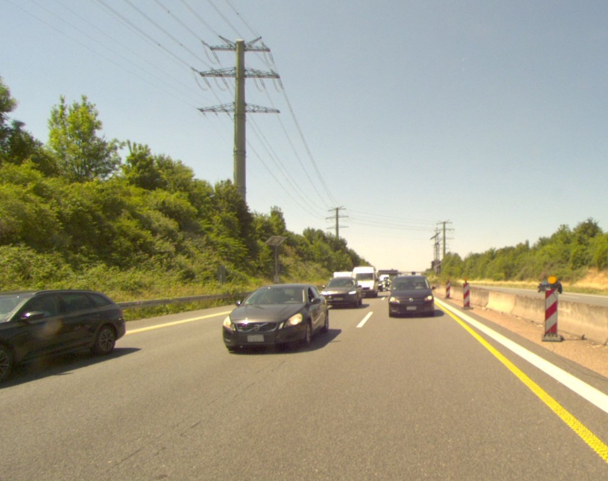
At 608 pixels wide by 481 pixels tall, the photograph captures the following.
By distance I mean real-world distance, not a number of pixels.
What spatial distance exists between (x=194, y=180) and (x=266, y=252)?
456 inches

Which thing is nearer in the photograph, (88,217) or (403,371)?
(403,371)

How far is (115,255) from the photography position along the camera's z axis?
102ft

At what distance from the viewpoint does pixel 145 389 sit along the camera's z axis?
7.72 m

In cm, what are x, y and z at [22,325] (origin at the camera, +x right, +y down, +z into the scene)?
(-461, 153, 906)

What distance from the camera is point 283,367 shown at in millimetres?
8627

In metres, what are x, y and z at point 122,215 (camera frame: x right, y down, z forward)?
(-11.27, -1.41, 33.87)

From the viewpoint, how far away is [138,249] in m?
33.2

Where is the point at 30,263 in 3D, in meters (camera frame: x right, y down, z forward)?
(-11.42, 1.21, 23.32)

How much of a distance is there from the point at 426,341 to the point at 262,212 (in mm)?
59725

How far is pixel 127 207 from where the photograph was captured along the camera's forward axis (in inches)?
1427

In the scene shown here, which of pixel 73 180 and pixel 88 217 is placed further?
pixel 73 180

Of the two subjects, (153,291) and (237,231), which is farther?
(237,231)

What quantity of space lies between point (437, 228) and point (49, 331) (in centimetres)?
4549

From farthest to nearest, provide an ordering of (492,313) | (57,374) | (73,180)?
1. (73,180)
2. (492,313)
3. (57,374)

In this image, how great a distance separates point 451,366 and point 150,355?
711 centimetres

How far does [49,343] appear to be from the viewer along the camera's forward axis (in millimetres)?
9351

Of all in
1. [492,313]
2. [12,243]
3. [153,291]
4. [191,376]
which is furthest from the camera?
[153,291]

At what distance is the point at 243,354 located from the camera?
10.4 meters

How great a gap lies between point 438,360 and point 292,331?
324 centimetres

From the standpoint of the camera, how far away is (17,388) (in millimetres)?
8670

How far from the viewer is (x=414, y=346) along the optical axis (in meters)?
10.1

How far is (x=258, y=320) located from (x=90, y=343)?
340 cm
